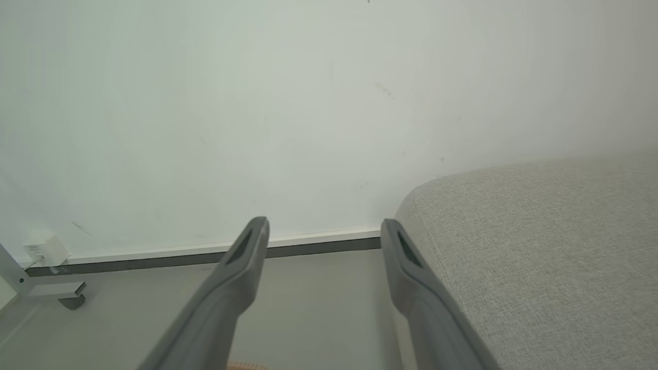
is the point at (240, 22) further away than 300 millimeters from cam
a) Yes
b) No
a)
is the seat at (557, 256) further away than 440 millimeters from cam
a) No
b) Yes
a)
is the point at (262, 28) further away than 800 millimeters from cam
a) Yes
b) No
b)
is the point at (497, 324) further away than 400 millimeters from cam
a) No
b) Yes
a)
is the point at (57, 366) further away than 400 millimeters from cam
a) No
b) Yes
b)
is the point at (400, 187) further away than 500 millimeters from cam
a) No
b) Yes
b)
